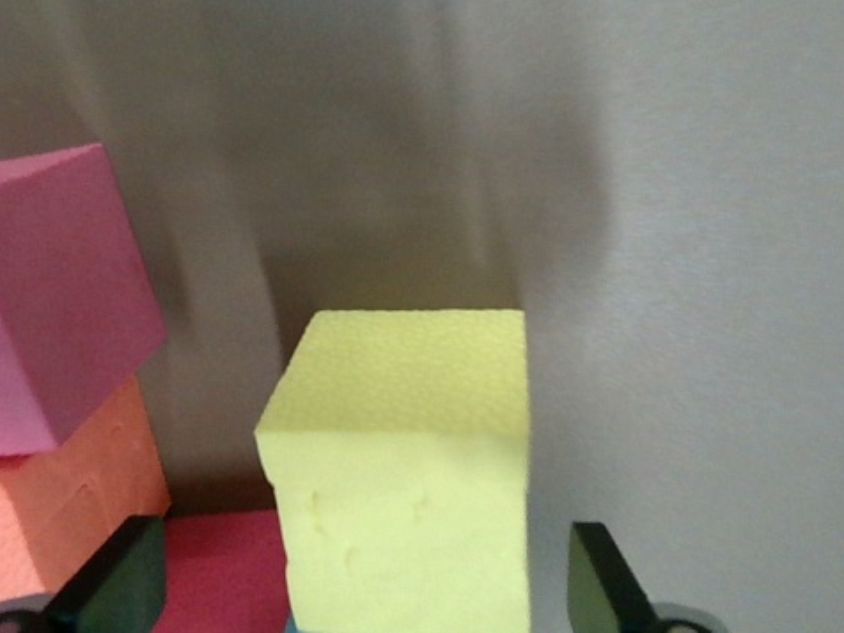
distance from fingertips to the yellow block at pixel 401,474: 32 mm
